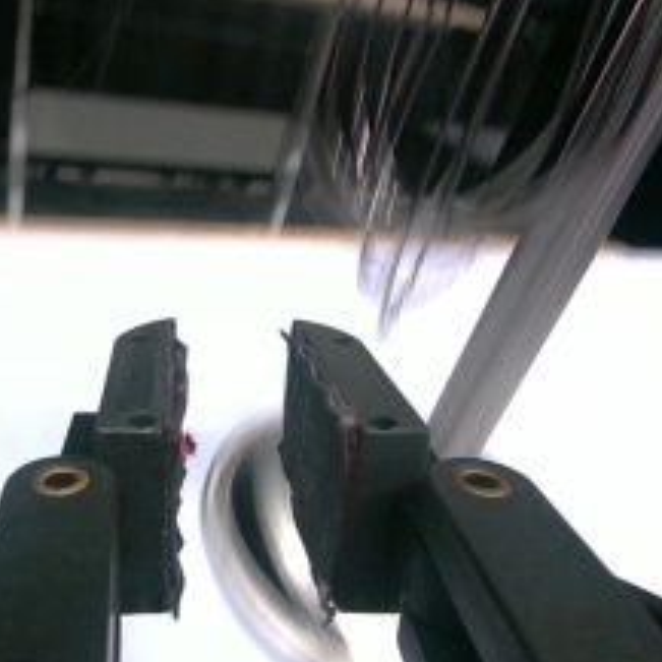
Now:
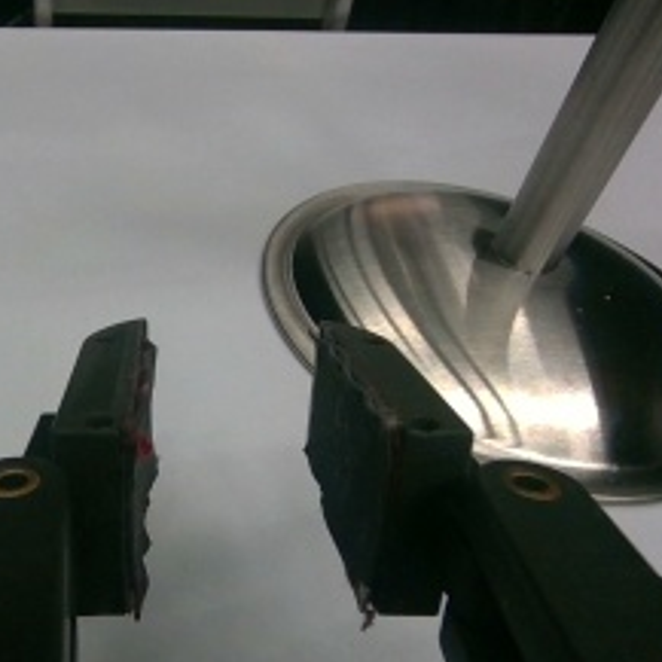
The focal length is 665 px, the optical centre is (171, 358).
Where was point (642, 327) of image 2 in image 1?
hidden
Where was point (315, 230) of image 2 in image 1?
[250, 459]
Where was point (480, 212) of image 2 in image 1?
hidden
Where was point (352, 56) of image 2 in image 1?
[291, 268]
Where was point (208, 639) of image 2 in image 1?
out of view
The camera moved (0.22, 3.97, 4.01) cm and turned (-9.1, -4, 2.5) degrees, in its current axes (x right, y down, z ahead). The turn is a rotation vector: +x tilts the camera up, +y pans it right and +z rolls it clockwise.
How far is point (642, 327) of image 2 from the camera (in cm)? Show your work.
Same point in image 1: hidden, so can't triangulate
Depth ~ 20.1 cm
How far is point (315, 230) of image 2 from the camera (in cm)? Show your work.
Same point in image 1: (250, 459)
Lens distortion: small
Without the rotation = (250, 459) rotated by (9.1, 4, -2.5) degrees = (299, 349)
Disparity in y = 349 - 230 = 119 px
Pixels from centre = 349 - 358 = -9 px
Depth = (focal length * move down - pixels from centre * move ahead) / disparity = (665 * 3.97 - (-9) * 4.01) / 119 = (2640.05 - (-36.09)) / 119 = 2676.14 / 119 = 22.5 cm
